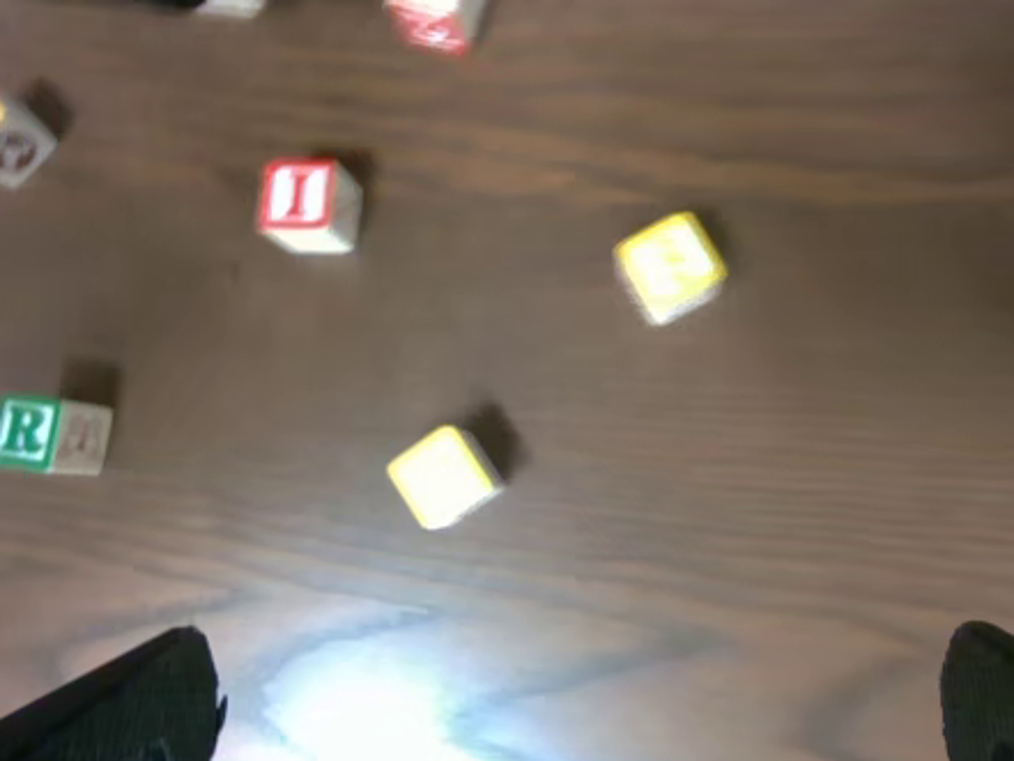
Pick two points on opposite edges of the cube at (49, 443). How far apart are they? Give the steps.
True size ~ 3.0 cm
Opposite edges: (45, 471), (57, 398)
Size in pixels = sqrt((57 - 45)**2 + (471 - 398)**2) = 74 px
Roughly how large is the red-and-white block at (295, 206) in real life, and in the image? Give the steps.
True size ~ 4.1 cm
Opposite edges: (260, 206), (359, 206)
Size in pixels = 359 - 260 = 99 px
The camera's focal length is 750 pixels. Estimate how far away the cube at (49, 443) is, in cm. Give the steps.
Distance = focal length * true size / size in pixels = 750 * 3.0 / 74 = 30.4 cm
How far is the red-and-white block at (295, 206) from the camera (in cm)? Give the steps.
Distance = focal length * true size / size in pixels = 750 * 4.1 / 99 = 31.1 cm
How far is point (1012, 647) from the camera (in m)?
0.083
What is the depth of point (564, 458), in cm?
31.3
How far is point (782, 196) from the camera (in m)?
0.317
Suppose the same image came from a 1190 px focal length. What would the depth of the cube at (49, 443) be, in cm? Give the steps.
Distance = focal length * true size / size in pixels = 1190 * 3.0 / 74 = 48.2 cm
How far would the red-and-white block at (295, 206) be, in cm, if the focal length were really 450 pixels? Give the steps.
Distance = focal length * true size / size in pixels = 450 * 4.1 / 99 = 18.6 cm
